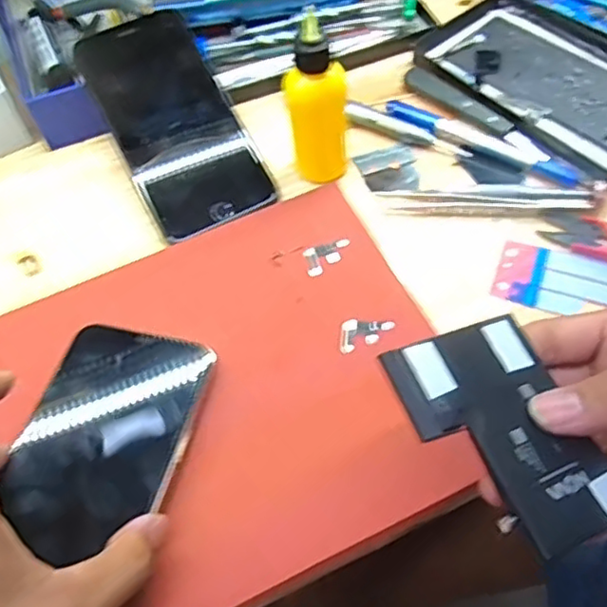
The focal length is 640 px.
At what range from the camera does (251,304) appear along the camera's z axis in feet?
1.151

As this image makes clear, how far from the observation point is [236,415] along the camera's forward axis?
319mm

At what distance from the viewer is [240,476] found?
1.005ft

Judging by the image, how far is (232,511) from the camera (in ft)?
0.980

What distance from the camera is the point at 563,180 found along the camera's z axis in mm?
383

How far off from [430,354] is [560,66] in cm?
28.9

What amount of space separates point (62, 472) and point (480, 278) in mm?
237

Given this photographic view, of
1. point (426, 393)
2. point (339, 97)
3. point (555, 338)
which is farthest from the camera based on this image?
point (339, 97)

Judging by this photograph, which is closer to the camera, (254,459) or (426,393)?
(426,393)

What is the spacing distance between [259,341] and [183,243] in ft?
0.270

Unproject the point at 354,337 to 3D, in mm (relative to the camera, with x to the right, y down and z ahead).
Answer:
(27, 18, 338)

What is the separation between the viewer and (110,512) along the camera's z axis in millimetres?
284

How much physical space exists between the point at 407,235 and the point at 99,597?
244mm

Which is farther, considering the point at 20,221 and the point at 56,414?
the point at 20,221

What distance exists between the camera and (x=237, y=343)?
0.337 meters

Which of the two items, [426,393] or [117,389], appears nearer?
[426,393]

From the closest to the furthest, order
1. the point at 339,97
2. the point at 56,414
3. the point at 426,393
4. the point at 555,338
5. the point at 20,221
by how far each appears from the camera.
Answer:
the point at 426,393, the point at 555,338, the point at 56,414, the point at 339,97, the point at 20,221

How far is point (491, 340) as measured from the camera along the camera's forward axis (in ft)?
0.863

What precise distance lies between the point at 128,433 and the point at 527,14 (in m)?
0.398

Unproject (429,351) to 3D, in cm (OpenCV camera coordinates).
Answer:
(5.0, 1.9, 25.3)

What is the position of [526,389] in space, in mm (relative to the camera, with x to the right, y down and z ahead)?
(88, 34, 254)

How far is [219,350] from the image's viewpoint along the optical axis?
0.334m

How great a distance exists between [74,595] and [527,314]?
25.3cm
